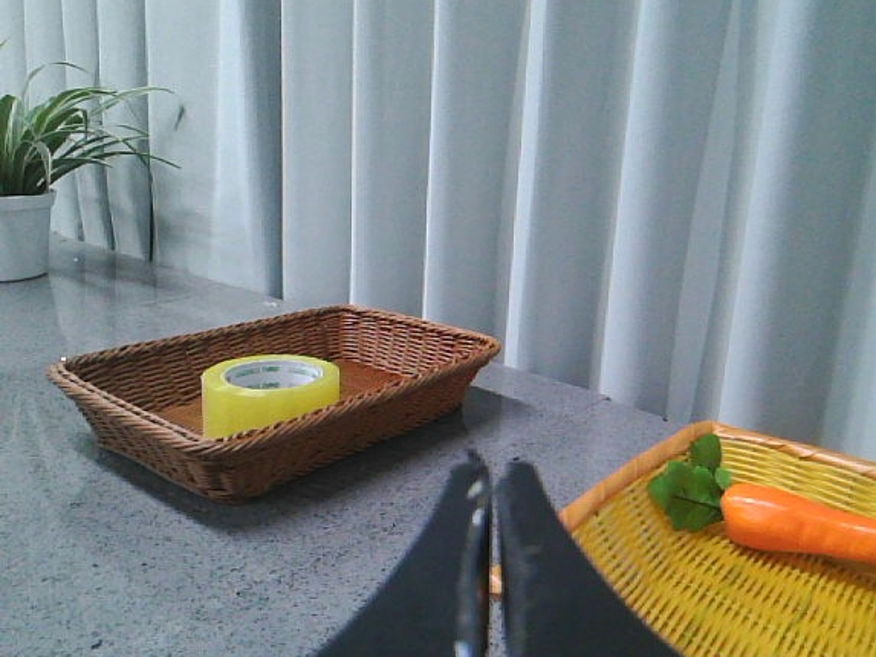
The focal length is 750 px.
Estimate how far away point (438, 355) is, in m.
0.768
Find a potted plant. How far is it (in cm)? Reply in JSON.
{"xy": [58, 135], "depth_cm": 109.9}
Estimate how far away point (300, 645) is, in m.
0.405
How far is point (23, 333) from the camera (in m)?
0.907
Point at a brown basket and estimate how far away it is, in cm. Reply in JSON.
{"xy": [127, 411], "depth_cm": 53.0}
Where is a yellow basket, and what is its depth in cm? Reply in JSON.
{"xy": [792, 624], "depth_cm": 43.2}
